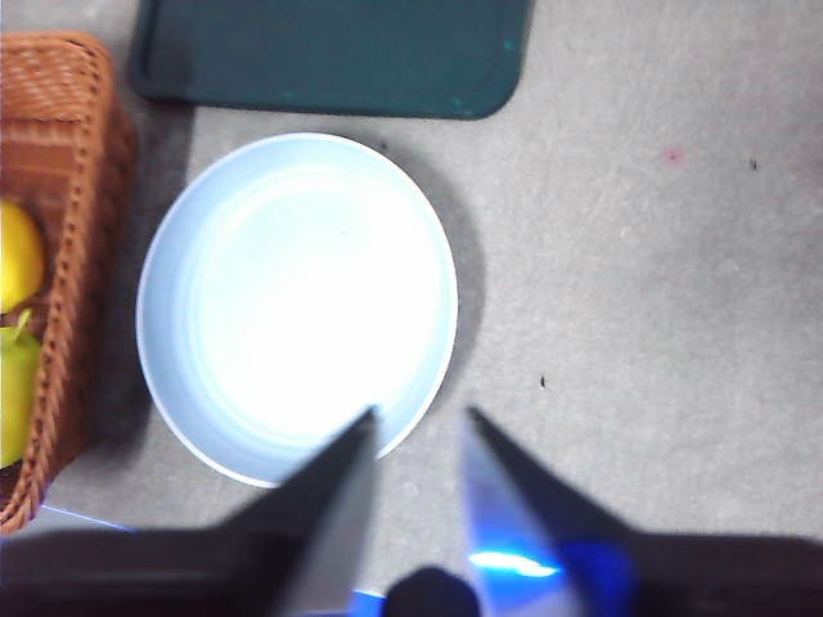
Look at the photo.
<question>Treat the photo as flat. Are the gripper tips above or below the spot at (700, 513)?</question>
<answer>above</answer>
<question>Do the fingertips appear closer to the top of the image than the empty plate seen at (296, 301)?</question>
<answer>no</answer>
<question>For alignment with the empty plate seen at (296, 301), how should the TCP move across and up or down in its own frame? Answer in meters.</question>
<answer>0.076 meters to the left, 0.051 meters down</answer>
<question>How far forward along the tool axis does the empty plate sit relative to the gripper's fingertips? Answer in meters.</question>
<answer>about 0.224 meters</answer>
